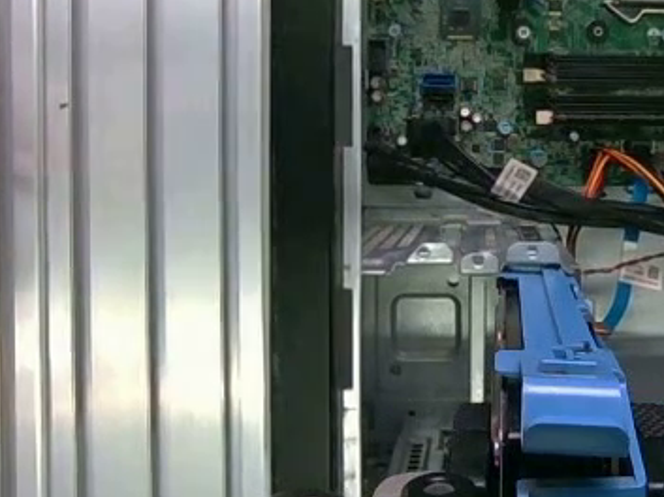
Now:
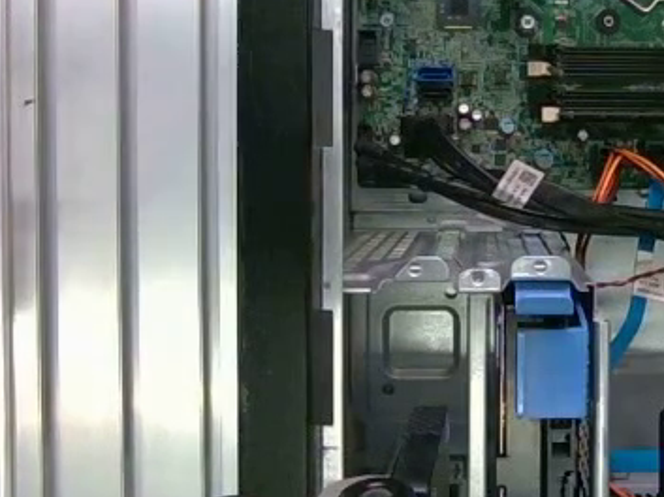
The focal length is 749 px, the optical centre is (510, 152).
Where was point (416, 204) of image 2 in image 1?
[421, 199]
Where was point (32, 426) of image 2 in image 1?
[67, 405]
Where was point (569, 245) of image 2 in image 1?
[560, 236]
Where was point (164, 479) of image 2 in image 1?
[190, 449]
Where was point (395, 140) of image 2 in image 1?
[403, 140]
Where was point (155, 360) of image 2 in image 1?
[179, 344]
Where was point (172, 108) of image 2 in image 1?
[195, 111]
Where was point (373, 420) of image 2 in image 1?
[381, 399]
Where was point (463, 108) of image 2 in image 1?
[464, 111]
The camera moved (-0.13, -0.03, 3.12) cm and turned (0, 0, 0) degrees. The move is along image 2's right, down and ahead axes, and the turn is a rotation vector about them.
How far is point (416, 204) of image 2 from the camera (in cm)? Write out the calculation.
Same point in image 1: (421, 199)
Lens distortion: small
Corrected for the turn = (421, 199) rotated by (0, 0, 0) degrees = (421, 199)
Parallax in x = 421 - 416 = 5 px, too small to triangulate
Estimated depth ≈ 36.3 cm
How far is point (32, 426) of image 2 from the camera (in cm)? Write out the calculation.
Same point in image 1: (67, 405)
Lens distortion: too large to triangulate
Estimated depth ≈ 36.7 cm
